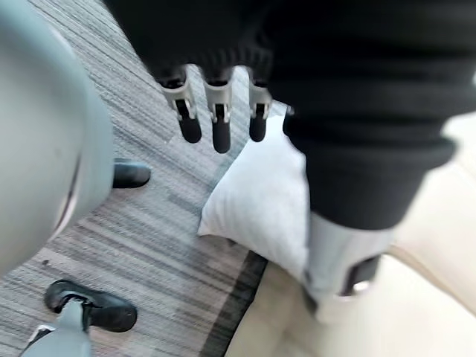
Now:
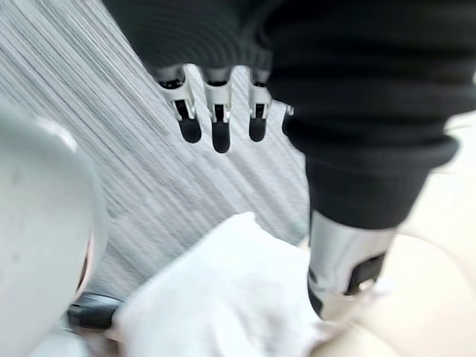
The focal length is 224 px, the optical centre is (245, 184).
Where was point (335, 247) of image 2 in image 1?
on the gripper
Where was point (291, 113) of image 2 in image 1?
on the gripper
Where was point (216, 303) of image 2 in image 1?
[286, 158]
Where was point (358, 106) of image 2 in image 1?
on the gripper
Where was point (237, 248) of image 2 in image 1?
hidden
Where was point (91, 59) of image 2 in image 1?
out of view
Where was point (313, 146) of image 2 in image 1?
on the gripper
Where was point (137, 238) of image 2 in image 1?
[192, 152]
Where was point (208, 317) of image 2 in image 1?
[284, 167]
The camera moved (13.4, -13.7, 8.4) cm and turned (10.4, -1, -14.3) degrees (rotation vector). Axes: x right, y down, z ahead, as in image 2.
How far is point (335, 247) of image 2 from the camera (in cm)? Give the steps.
Match in image 1: it moves with the camera, so can't triangulate
Depth by eye ≈ 7.3 cm
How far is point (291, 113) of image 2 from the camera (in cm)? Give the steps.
Match in image 1: it moves with the camera, so can't triangulate
Depth by eye ≈ 6.7 cm
